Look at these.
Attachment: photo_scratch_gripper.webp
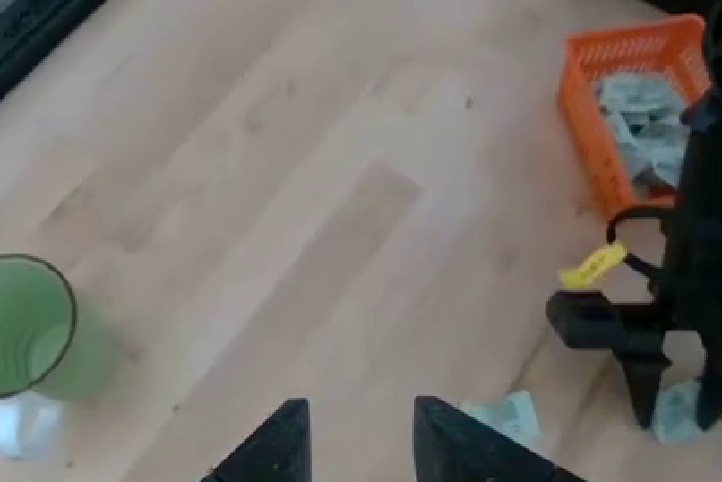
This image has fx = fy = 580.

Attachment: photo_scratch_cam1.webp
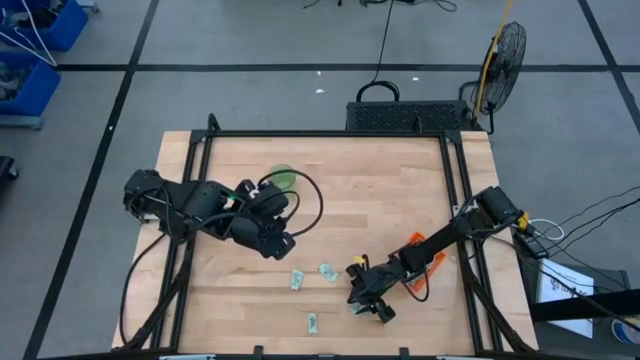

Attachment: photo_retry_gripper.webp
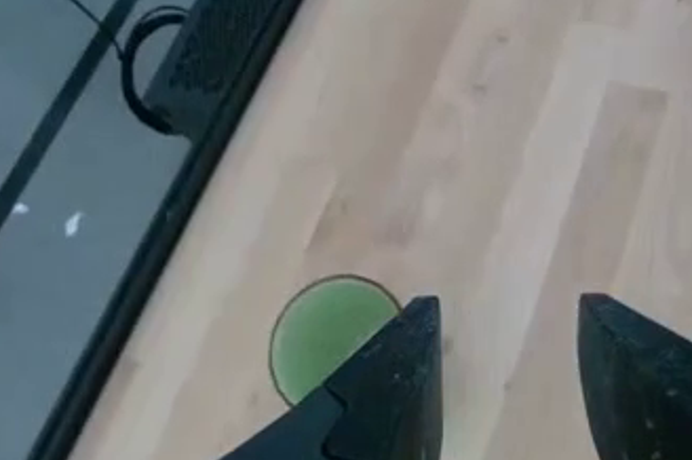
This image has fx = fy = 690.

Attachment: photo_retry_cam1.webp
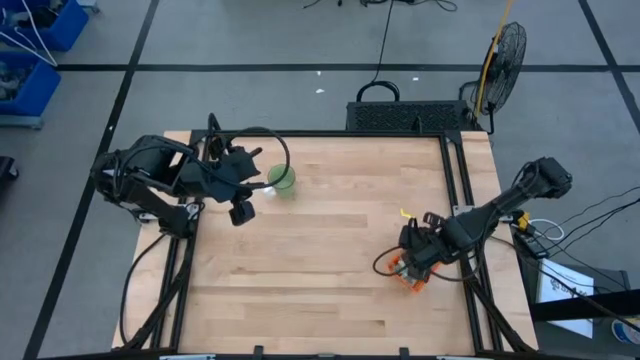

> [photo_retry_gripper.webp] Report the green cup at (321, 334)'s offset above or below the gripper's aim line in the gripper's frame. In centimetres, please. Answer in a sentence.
From the hand camera's perspective, the green cup at (321, 334) is offset from the gripper centerline by 17.4 cm down.
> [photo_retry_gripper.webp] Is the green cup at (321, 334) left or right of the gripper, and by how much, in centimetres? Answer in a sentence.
With respect to the gripper tips, the lateral displacement of the green cup at (321, 334) is 8.8 cm to the left.
